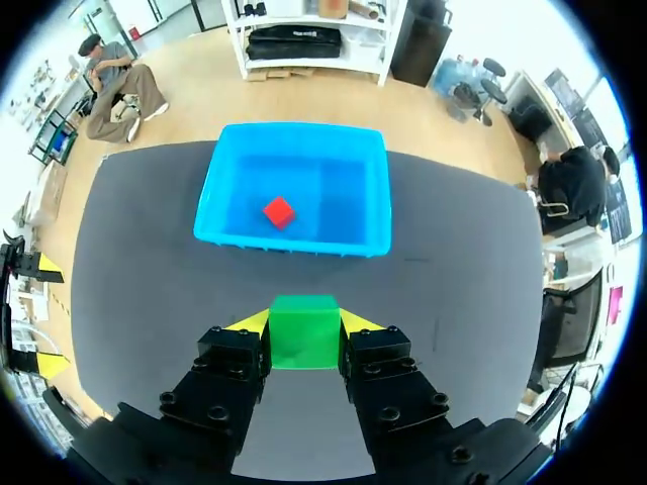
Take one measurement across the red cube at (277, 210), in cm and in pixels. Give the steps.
True size ≈ 3.4 cm
Edges: (271, 203), (288, 222)
Size in the image = √((288 - 271)² + (222 - 203)²) = 25 px
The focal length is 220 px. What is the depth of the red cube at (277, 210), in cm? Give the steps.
Depth = focal length × true size / size in the image = 220 × 3.4 / 25 = 29.9 cm
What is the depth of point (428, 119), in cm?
125.2
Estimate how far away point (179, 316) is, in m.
0.27
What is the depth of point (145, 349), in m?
0.24
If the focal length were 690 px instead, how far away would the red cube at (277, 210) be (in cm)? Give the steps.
Depth = focal length × true size / size in the image = 690 × 3.4 / 25 = 93.8 cm
